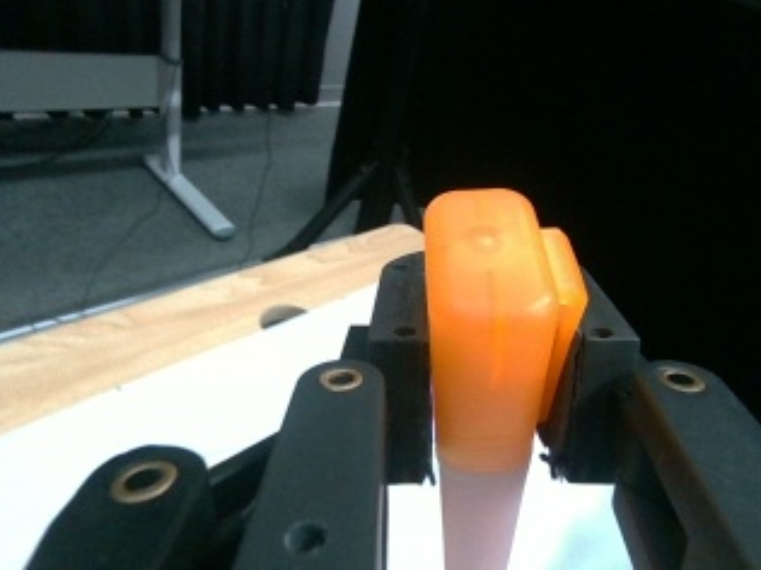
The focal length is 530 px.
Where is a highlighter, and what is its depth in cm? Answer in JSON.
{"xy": [498, 317], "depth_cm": 7.3}
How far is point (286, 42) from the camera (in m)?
2.258
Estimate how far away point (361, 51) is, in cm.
136.7
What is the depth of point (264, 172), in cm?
192.7
